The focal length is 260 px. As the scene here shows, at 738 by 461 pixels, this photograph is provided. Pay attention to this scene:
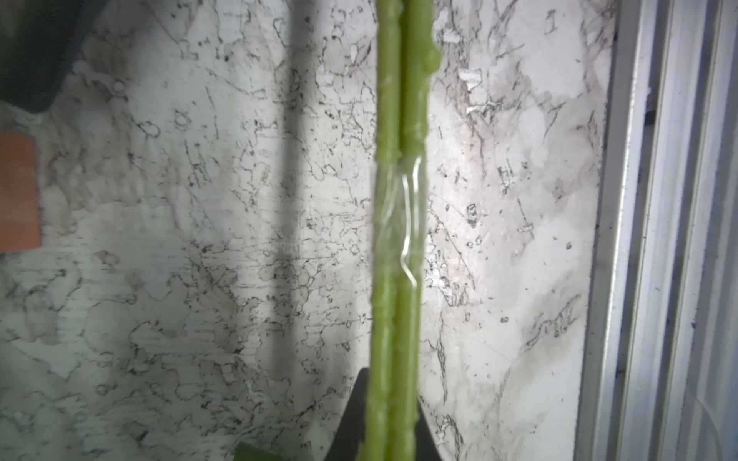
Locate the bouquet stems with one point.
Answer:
(395, 239)

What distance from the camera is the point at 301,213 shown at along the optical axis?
0.388ft

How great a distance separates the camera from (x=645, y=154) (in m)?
0.14

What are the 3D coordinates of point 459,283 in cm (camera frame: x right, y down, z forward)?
(4.2, 2.3, 13.1)

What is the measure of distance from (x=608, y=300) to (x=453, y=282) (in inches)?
3.61

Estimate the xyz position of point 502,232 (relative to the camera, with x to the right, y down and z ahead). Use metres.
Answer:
(0.064, -0.002, 0.132)

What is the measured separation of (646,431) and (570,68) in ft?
0.67

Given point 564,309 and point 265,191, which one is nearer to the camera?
point 265,191

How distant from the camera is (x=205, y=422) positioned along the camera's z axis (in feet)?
0.40

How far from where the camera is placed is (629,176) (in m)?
0.14

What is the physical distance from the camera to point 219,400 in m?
0.12

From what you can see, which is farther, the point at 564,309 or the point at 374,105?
the point at 564,309

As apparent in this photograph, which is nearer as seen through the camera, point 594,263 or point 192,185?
point 192,185

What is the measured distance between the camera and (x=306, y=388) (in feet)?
0.41

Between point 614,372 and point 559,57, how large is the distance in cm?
16.6

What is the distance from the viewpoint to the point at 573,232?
5.42 inches

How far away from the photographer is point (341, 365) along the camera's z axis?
0.13 meters

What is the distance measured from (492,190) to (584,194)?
0.171ft
